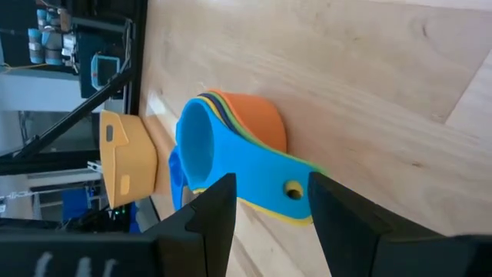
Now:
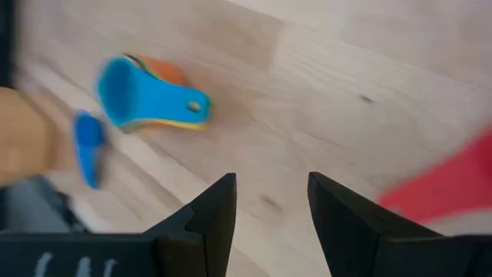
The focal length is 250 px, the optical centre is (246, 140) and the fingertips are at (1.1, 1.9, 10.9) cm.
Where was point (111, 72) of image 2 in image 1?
[188, 117]
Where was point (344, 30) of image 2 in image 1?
out of view
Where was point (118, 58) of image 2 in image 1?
[196, 100]
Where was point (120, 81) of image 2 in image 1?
[198, 129]
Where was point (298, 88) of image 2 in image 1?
out of view
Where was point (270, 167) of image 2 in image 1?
out of view
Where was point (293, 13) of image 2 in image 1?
out of view
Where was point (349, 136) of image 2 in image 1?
out of view
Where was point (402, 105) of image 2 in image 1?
out of view
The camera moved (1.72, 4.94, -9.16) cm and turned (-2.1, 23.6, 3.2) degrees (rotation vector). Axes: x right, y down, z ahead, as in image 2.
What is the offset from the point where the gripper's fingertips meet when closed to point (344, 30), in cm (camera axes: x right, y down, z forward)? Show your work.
In image 1: out of view, so can't triangulate
Depth ≈ 19.9 cm
Right of the camera = (x − centre x) × depth / focal length = (344 − 246) × 19.9 / 250 = 7.8 cm
Down from the camera = (y − centre y) × depth / focal length = (30 − 140) × 19.9 / 250 = -8.8 cm
From the fingertips = (right, down, depth) − fingertips = (7.8, -8.8, 19.9) − (1.1, 1.9, 10.9) = (6.7, -10.7, 9.0) cm
Between the fingers? no
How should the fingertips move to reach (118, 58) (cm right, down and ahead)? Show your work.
In image 1: (196, 100)
Lens distortion: small
Corrected for the turn = (196, 100) rotated by (2.1, -23.6, -3.2) degrees = (67, 88)
Shift in x = 67 − 118 = -51 px
Pixels from centre = 67 − 246 = -179 px
Depth = (focal length × move right − pixels from centre × move ahead) / shift = (250 × 1.72 − (-179) × (-9.16)) / (-51) = (430 − 1639.64) / (-51) = -1209.64 / (-51) = 23.7 cm
Right of the camera ≈ -12.3 cm
Down from the camera ≈ -7.9 cm
From the fingertips = (right, down, depth) − fingertips = (-12.3, -7.9, 23.7) − (1.1, 1.9, 10.9) = (-13.4, -9.8, 12.8) cm
Between the fingers? no
